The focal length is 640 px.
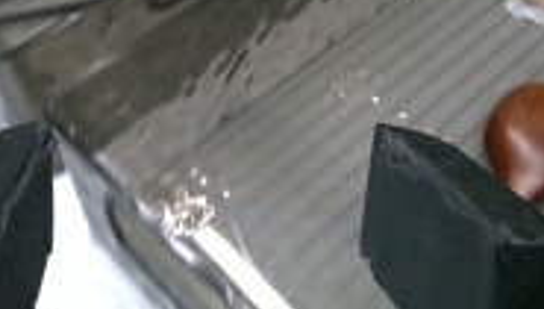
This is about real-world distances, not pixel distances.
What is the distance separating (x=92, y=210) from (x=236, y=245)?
62 mm

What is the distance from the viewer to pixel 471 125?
0.984 feet

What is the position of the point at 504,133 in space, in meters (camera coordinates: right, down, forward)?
(0.091, -0.009, 0.279)

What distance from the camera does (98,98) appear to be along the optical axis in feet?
0.741

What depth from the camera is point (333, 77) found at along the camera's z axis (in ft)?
1.043

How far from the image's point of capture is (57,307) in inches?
9.47

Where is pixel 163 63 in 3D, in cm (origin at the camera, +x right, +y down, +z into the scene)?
(-4.2, -3.5, 24.3)

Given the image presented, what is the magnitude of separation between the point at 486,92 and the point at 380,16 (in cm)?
6.9

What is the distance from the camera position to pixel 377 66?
1.059 feet

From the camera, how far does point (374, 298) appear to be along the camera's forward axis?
247 millimetres

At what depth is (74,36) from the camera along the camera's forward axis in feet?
0.770

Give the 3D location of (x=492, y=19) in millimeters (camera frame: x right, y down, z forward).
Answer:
(108, -68, 343)

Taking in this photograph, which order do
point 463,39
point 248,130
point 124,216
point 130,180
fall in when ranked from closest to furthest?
point 124,216 → point 130,180 → point 248,130 → point 463,39

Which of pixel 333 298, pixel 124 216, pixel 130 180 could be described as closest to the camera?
pixel 124 216

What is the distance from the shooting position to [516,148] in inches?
10.81

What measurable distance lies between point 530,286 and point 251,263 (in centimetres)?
18.5

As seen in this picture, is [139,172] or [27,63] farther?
[139,172]

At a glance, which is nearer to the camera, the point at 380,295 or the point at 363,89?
the point at 380,295

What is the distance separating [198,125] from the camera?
0.944 ft

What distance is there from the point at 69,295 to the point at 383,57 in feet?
0.614

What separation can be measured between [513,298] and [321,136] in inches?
8.66

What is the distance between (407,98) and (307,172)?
63 mm
